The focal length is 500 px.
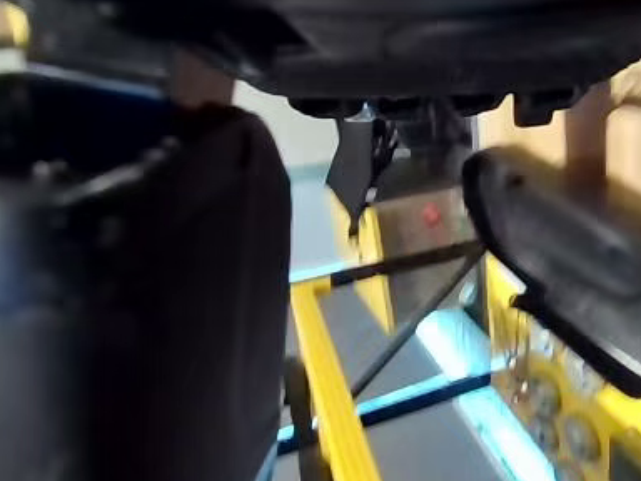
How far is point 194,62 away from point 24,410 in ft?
0.135

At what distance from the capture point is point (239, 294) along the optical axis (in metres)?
0.073

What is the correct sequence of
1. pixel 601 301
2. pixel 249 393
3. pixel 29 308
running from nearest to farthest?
pixel 29 308 → pixel 249 393 → pixel 601 301

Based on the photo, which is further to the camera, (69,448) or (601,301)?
(601,301)

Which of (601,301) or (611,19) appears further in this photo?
(601,301)

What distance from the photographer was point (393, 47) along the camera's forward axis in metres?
0.063

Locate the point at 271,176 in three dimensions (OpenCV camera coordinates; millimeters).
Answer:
(-7, -10, 79)

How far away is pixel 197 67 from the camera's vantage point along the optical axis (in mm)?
65

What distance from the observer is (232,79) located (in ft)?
0.240

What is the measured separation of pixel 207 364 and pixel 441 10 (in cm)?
5.1

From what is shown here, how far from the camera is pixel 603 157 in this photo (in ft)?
1.136

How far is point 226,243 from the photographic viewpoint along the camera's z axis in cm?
6.7

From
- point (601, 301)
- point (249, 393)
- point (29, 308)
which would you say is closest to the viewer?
point (29, 308)

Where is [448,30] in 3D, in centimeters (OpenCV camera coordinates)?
(1.5, -2.5, 5.7)

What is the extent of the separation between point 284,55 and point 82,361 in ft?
0.139

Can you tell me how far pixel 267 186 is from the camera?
0.258ft

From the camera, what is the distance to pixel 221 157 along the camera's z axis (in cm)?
6.5

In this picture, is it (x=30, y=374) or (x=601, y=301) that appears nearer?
(x=30, y=374)

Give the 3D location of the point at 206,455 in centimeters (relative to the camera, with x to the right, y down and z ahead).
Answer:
(-1.5, 2.9, 7.2)

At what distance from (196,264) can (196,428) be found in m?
0.022

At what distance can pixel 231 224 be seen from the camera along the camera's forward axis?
6.8 centimetres
